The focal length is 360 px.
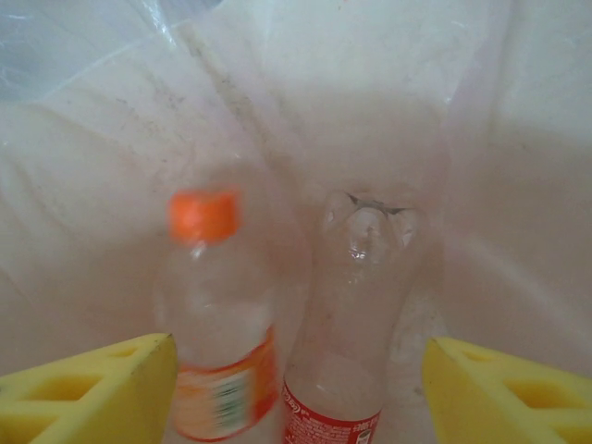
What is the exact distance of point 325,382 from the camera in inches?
8.03

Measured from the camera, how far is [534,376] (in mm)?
70

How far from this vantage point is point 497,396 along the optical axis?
0.205 ft

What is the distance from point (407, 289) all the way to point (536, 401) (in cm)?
13.9

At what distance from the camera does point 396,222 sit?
0.198 metres

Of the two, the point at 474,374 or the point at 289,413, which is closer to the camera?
the point at 474,374

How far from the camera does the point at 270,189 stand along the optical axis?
205mm

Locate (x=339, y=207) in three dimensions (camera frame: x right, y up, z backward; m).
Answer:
(0.026, 0.008, -0.208)

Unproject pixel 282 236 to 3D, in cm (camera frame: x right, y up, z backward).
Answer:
(-0.7, -0.9, -22.8)

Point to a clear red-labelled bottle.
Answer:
(356, 314)

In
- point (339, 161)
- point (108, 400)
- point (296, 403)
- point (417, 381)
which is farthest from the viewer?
point (417, 381)

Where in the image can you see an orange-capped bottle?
(218,314)

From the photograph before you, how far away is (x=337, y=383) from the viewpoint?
0.664 ft

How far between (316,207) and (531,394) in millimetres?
150

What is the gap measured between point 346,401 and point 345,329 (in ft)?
0.125

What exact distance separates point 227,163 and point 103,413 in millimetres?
139

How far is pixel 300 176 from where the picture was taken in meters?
0.197

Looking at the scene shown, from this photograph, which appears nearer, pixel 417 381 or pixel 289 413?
pixel 289 413

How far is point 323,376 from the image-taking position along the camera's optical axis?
206 millimetres
